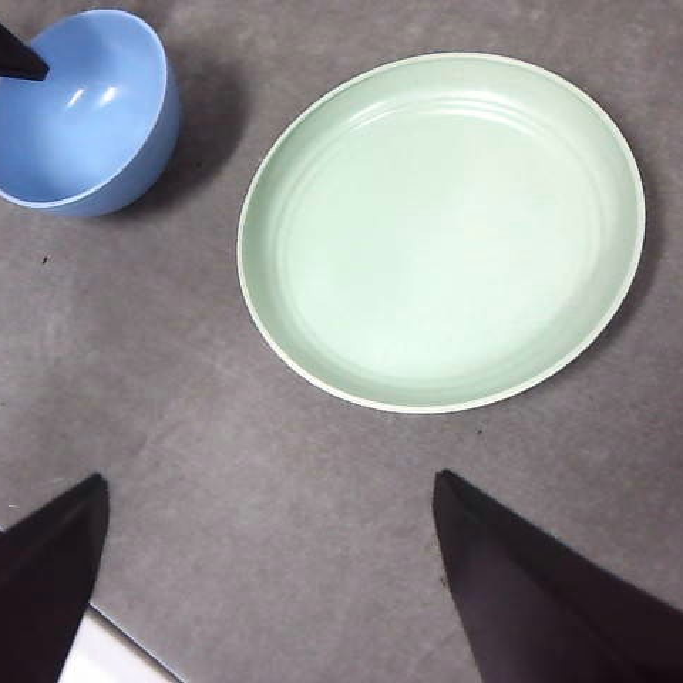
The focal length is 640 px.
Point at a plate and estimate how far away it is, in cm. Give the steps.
Position in the image: (440, 235)
Opposite edges: (239, 232), (642, 232)
Span in the image = 642 - 239 = 403 px
Real span ~ 20.1 cm
Distance from the camera = focal length * real span / span in the image = 640 * 20.1 / 403 = 31.9 cm
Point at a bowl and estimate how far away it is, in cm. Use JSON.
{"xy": [74, 143], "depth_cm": 44.3}
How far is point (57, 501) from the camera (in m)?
0.108
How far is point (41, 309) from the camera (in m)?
0.425
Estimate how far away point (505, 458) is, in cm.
30.7
